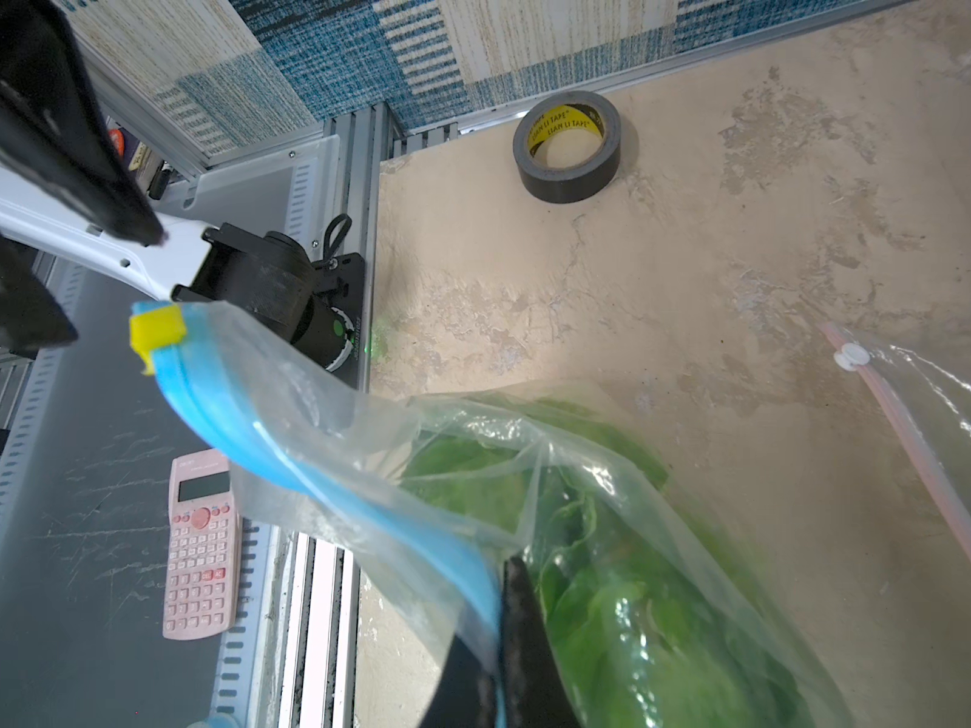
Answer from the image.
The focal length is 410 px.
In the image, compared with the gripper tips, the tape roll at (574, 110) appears higher.
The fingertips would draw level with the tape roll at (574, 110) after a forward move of 43 cm.
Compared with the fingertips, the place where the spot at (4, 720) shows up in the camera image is lower.
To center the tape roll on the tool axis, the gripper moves 8 cm to the right and 12 cm up.
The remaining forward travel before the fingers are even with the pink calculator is 23 cm.
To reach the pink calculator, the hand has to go left.
